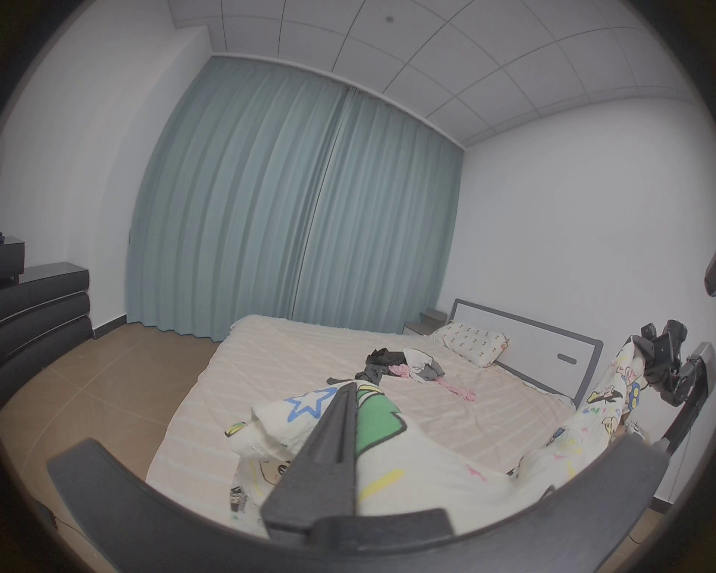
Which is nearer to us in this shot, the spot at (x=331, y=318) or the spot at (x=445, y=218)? spot at (x=331, y=318)
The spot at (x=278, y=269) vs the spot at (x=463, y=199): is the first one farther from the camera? no
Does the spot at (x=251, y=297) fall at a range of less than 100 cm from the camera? no
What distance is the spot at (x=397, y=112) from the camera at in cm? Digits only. 176
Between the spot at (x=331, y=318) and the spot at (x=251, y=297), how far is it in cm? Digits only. 76
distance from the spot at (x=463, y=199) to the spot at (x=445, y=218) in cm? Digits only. 37
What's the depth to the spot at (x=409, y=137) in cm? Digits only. 186
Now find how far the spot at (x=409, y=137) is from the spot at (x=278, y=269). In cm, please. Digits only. 206
